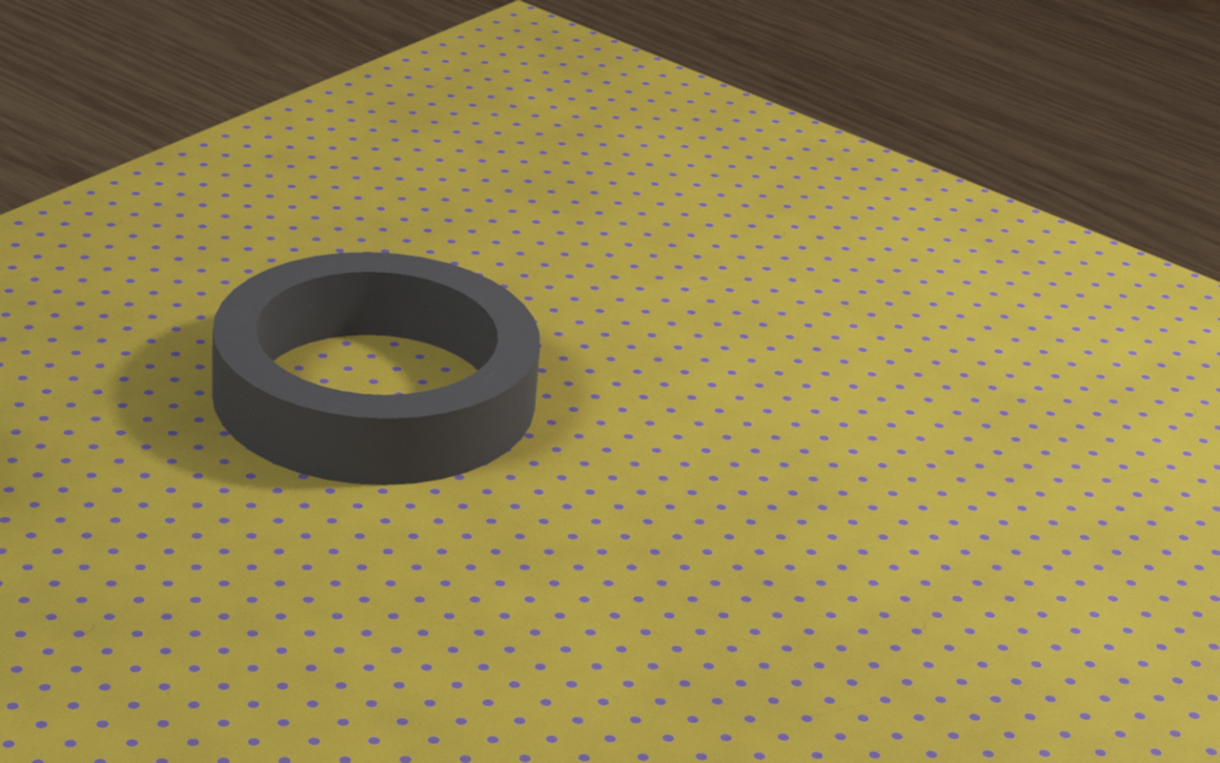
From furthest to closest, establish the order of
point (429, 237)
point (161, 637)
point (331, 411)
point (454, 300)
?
point (429, 237) > point (454, 300) > point (331, 411) > point (161, 637)

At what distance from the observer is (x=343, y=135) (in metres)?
1.02

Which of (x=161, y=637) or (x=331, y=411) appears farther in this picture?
(x=331, y=411)

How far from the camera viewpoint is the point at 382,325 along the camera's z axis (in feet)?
2.95

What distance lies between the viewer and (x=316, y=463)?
2.704 ft

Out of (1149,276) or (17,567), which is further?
(1149,276)

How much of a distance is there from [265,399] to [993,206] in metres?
0.33

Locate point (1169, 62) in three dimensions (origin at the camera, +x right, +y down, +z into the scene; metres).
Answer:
(0.646, -0.369, 3.150)

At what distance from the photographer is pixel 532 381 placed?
852 millimetres

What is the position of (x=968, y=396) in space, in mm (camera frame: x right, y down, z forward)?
(119, 5, 901)

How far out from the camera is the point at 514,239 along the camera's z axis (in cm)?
96.7

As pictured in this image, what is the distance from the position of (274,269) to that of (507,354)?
8.8cm

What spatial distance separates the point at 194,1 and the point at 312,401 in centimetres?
231.9

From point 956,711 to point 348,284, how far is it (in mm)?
258

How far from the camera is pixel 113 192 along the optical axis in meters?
0.97

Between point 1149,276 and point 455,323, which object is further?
point 1149,276

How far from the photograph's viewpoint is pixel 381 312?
89.7 centimetres

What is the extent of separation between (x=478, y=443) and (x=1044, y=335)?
0.22 metres

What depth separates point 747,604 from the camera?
2.590 ft

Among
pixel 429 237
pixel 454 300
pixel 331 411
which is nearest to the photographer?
pixel 331 411

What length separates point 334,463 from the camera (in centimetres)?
82.3

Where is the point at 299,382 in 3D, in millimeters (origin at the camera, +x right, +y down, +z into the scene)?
(-94, 0, 827)
